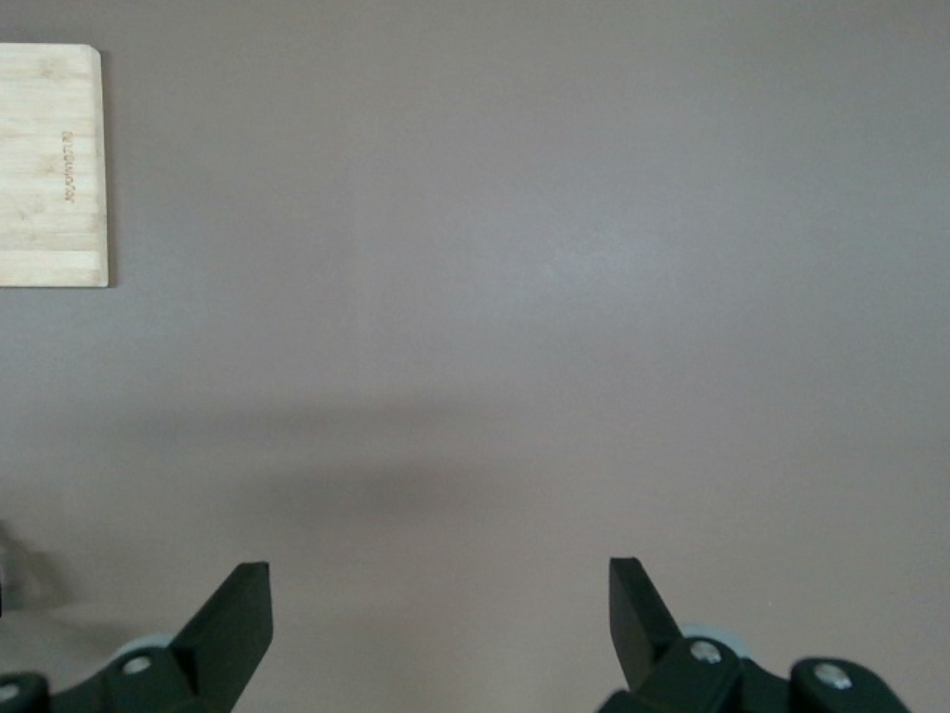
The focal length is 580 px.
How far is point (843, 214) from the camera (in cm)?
58.6
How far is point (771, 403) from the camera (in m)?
0.602
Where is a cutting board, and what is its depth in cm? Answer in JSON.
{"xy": [54, 245], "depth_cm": 58.5}
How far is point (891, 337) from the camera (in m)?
0.595
